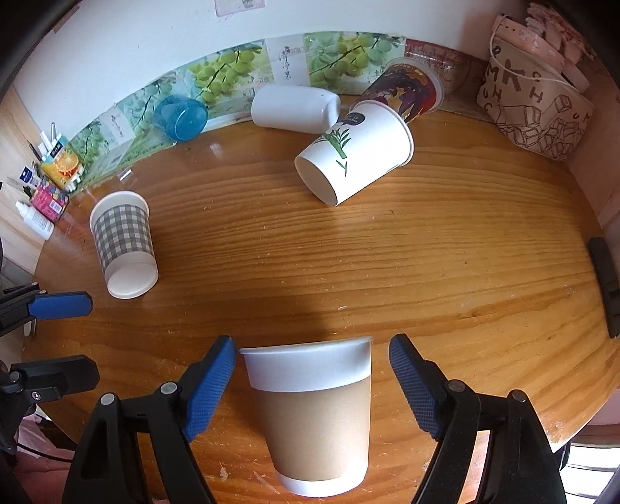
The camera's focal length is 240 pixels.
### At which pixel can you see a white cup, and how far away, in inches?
column 294, row 108, 8.3 inches

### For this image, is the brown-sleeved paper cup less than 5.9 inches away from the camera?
yes

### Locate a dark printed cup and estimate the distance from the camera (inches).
column 407, row 90, 7.3 inches

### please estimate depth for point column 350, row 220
7.7 inches

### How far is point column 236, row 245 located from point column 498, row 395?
9.9 inches

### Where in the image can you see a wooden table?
column 445, row 271

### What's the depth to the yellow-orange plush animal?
yellow-orange plush animal not found

